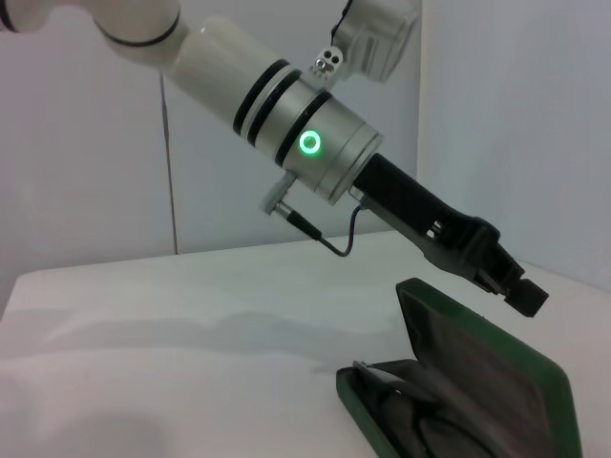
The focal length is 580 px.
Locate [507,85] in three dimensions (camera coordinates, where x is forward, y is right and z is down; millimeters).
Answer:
(723, 242, -180)

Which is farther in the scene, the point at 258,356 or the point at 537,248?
the point at 537,248

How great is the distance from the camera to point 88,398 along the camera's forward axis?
16.61 inches

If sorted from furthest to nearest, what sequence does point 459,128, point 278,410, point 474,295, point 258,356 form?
1. point 459,128
2. point 474,295
3. point 258,356
4. point 278,410

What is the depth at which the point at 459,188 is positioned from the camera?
2.745 ft

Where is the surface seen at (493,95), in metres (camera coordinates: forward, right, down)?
(0.747, 0.232, -0.173)

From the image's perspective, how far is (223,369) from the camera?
0.465 meters

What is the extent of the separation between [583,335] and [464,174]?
0.341 meters

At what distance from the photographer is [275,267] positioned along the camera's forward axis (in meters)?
0.736

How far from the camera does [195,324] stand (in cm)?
55.4

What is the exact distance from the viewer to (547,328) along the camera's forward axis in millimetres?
548

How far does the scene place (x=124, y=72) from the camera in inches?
28.21

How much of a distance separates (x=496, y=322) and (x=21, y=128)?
57.7 cm

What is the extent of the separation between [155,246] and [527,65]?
1.723 feet

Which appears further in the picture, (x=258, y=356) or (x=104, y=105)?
(x=104, y=105)

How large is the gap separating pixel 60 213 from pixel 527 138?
583mm

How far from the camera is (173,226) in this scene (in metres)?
0.791

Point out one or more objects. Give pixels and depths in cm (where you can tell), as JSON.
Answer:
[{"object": "case", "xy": [501, 377], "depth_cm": 33.1}, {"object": "glasses", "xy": [417, 418]}]
